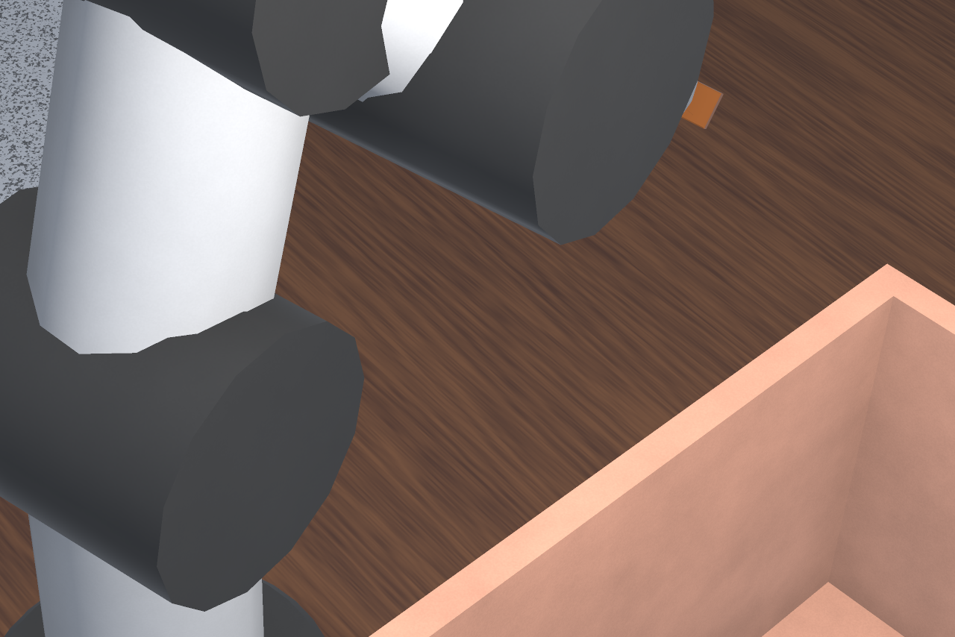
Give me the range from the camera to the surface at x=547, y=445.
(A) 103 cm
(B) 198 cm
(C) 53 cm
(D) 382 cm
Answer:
(A) 103 cm
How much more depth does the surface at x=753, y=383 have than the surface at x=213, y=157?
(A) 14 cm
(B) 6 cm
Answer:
(A) 14 cm
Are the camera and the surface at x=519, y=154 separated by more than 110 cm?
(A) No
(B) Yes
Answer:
(A) No
